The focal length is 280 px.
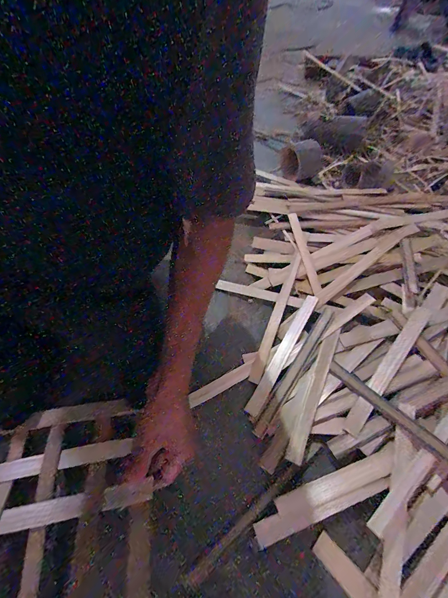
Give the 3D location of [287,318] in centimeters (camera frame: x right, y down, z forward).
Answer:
(11.2, 3.5, 48.7)

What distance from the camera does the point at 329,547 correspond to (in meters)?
0.33

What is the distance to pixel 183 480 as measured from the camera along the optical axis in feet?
1.16

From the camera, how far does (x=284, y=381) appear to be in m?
0.43

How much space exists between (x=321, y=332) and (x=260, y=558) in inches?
12.09

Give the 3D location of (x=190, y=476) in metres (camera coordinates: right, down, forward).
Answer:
(-0.042, 0.227, 0.356)

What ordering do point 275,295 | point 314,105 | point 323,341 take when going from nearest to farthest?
point 323,341, point 275,295, point 314,105

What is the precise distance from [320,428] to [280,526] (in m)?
0.12

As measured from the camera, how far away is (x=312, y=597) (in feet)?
0.99

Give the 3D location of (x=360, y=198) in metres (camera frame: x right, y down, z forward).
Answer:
(0.306, -0.226, 0.618)

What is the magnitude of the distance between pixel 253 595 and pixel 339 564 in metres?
0.10

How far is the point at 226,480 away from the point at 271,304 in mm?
279

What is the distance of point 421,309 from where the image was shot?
0.45m

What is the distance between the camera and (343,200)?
2.080 feet

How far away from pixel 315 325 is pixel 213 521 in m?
0.31

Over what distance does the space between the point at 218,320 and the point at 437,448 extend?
1.101 ft

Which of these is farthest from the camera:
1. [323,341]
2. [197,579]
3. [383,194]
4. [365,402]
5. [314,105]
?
[314,105]

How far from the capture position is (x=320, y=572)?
31.3 centimetres

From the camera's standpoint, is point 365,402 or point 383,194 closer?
point 365,402

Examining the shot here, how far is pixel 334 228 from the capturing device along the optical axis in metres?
0.60

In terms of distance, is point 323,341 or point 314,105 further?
point 314,105

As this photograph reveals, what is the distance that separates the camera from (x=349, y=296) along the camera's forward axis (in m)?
0.50
